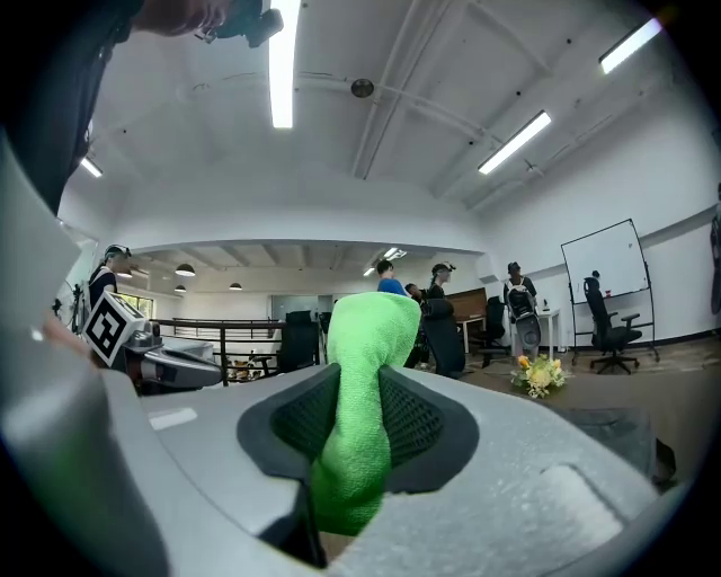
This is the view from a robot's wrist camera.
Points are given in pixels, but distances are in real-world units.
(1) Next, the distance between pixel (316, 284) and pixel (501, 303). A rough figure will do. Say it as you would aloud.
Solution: Four hundred eighty-seven centimetres
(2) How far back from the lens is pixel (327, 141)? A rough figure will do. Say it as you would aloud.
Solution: Two hundred four centimetres
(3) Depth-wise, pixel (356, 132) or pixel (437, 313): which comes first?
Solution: Pixel (437, 313)
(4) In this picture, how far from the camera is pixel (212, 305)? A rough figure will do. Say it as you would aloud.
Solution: Four hundred fifty-four centimetres
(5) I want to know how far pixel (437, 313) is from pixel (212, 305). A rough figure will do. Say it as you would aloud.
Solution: Six hundred forty-six centimetres
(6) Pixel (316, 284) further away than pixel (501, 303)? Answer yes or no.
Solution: Yes
